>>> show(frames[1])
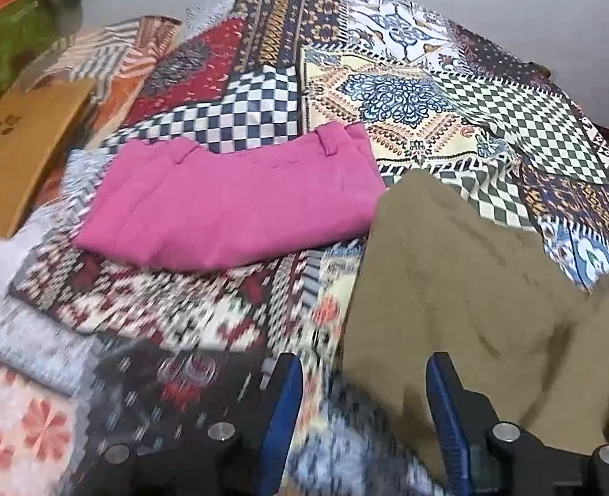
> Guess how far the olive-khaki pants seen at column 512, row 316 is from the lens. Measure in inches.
7.0 in
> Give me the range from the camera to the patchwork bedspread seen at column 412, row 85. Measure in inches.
14.7 in
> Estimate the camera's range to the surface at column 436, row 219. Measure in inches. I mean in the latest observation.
8.1 in
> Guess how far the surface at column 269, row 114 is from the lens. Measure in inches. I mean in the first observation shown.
14.9 in
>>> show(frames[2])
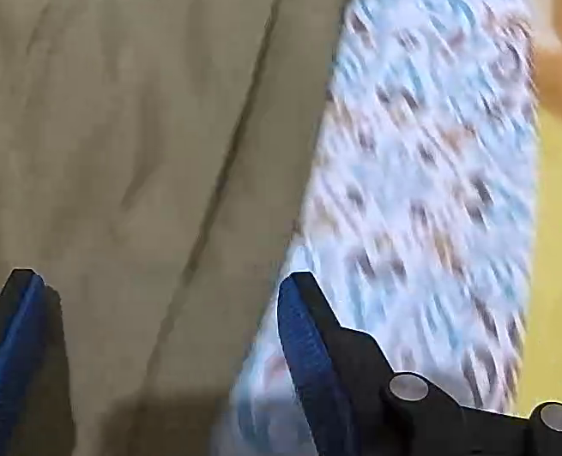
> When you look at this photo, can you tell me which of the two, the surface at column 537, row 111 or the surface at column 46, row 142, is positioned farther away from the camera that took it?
the surface at column 537, row 111
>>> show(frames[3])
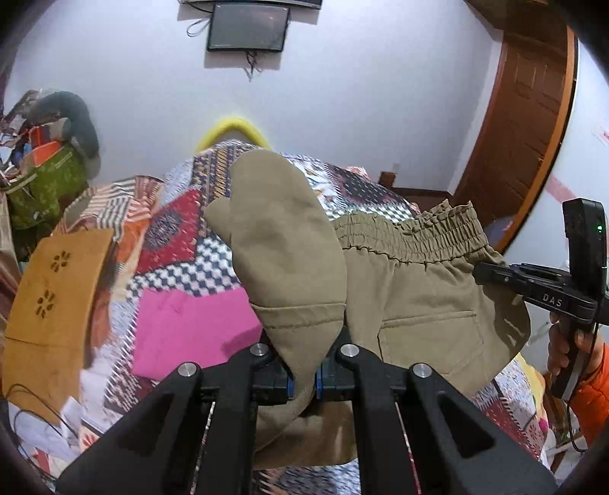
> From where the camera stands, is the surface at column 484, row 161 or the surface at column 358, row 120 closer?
the surface at column 358, row 120
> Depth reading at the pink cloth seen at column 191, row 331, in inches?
11.5 in
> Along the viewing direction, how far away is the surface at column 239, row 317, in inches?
13.0 in
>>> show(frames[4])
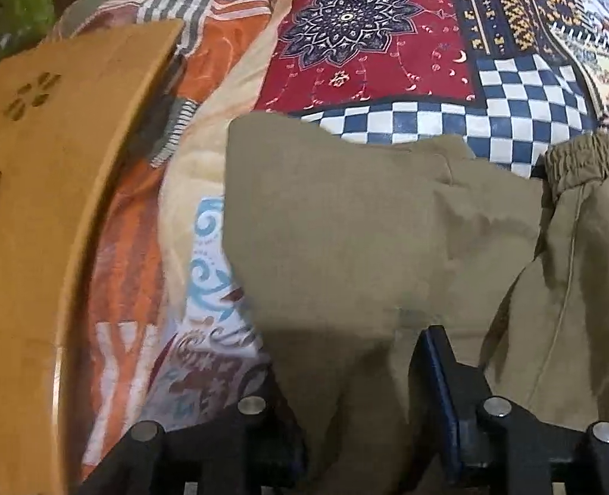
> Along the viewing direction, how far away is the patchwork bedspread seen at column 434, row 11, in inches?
9.3 in
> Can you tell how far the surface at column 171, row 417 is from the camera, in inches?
4.2 in
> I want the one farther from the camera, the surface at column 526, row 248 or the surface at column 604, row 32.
the surface at column 604, row 32
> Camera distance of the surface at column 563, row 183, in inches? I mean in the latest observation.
5.8 in
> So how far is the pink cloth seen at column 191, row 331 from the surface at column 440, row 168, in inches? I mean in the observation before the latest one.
92.8 in
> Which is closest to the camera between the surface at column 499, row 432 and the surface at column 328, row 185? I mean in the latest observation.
the surface at column 499, row 432
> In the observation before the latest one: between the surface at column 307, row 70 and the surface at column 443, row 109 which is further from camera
the surface at column 443, row 109
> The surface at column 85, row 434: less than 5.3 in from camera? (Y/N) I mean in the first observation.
N
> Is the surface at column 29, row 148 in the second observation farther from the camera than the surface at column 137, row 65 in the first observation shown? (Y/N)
N
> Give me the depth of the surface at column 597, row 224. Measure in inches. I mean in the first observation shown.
12.3 in
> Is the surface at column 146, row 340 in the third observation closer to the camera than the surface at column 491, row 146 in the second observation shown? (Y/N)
N
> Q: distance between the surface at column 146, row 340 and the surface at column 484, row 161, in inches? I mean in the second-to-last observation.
99.0 in
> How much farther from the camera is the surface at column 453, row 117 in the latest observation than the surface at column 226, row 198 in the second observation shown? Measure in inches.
2.5 in
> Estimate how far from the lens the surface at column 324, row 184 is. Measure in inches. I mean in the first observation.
11.7 in
